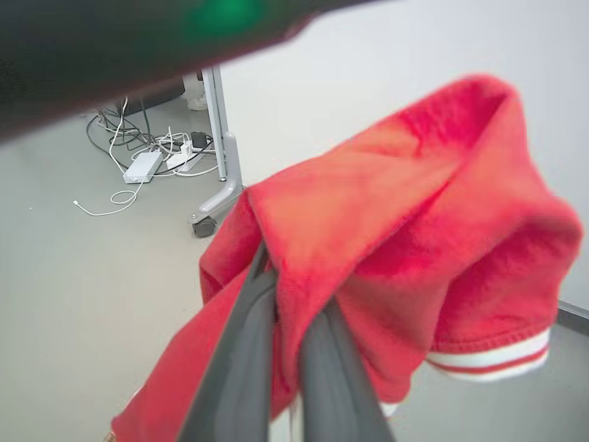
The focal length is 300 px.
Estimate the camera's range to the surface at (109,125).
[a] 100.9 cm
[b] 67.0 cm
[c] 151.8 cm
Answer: [c]
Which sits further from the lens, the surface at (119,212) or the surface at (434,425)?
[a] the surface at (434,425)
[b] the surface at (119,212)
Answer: [b]
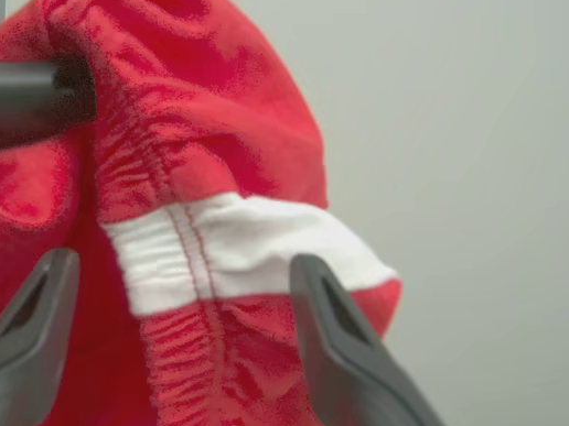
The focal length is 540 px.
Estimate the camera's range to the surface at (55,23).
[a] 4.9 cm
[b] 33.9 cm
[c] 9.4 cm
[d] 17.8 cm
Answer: [c]
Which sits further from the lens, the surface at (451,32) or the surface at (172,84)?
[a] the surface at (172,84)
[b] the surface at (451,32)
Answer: [b]
